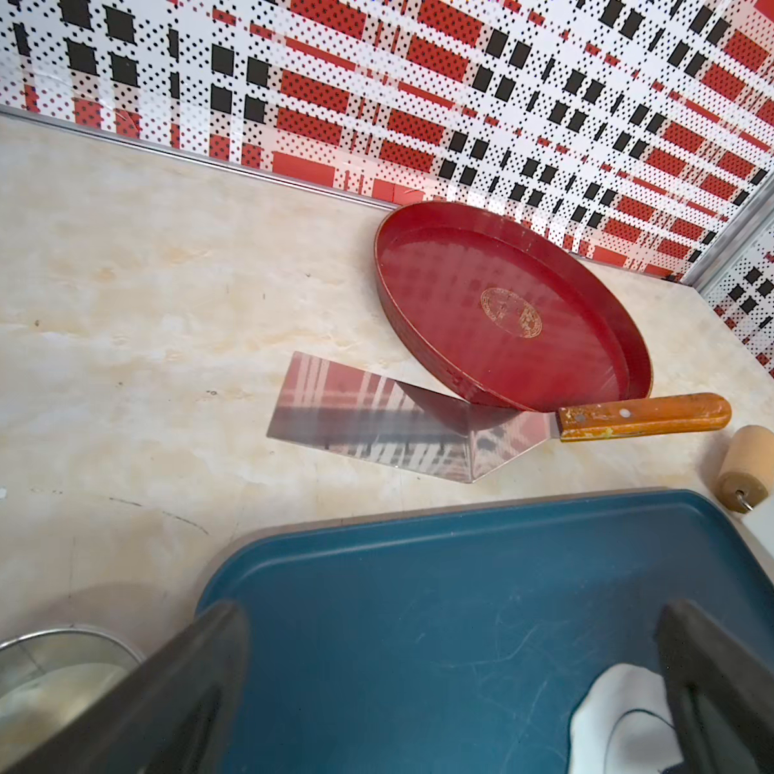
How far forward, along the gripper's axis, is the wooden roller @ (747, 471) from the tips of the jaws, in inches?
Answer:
roughly 9 in
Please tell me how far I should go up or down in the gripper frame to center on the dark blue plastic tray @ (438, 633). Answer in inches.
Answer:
down: 4 in
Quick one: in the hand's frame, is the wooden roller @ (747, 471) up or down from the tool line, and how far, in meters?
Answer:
down: 0.14 m
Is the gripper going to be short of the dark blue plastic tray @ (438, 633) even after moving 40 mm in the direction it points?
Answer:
yes
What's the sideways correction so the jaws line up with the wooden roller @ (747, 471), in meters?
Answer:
right: 0.26 m
